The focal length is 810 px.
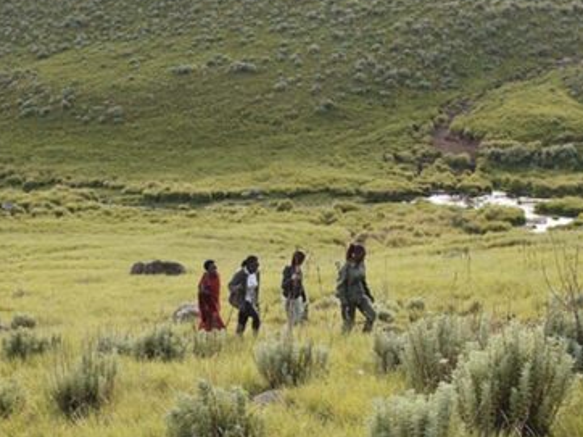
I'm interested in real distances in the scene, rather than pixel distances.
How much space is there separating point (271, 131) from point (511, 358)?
63.0m

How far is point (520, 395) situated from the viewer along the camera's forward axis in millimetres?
5839

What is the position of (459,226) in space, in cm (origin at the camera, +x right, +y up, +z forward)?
(912, -45, 4481)

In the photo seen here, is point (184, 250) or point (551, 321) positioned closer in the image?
point (551, 321)

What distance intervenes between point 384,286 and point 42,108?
57.6 metres

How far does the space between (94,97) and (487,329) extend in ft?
231

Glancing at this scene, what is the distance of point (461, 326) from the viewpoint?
792 centimetres

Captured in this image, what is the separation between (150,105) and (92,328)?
58.3 m

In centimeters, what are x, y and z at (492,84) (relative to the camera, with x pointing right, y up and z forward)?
(1824, 1219, 7566)

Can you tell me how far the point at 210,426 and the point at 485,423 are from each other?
7.02 ft

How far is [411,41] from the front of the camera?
80370mm

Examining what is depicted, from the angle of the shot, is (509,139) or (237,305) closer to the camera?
(237,305)

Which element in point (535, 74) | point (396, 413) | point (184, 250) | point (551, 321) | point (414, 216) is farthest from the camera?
point (535, 74)

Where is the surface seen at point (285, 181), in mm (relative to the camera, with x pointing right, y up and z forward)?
(-437, 2645, 58264)

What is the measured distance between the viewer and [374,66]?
76628 mm

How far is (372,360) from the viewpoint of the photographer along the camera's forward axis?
9466 mm

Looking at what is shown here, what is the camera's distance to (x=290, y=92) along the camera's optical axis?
73854mm

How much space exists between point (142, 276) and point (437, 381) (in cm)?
2426

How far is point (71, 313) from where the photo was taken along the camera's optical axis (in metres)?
22.1

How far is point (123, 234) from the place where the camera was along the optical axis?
45655 millimetres

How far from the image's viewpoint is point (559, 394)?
5.93 m

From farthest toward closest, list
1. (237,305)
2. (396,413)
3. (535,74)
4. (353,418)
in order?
(535,74), (237,305), (353,418), (396,413)

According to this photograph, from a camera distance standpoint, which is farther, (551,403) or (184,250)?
(184,250)
